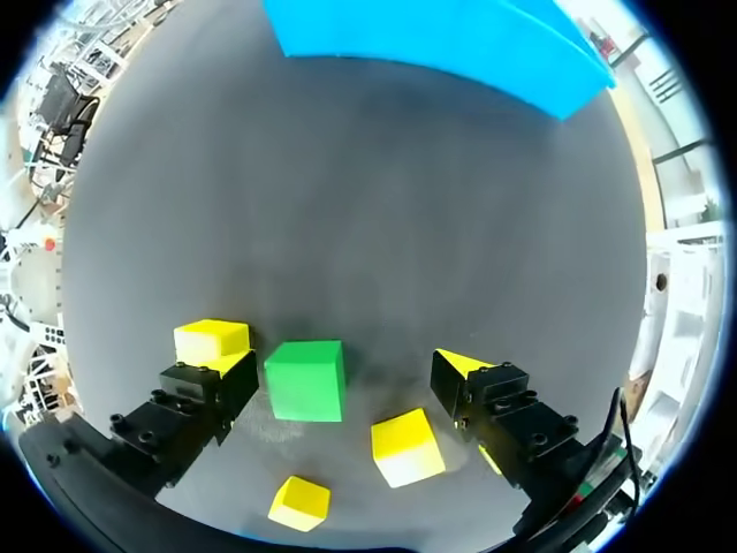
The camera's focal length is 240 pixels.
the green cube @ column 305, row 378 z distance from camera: 84 millimeters.
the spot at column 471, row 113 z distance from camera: 106 millimeters.
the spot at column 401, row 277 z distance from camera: 110 millimeters.
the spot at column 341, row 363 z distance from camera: 101 millimeters.
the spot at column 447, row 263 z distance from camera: 108 millimeters.
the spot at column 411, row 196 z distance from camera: 110 millimeters.
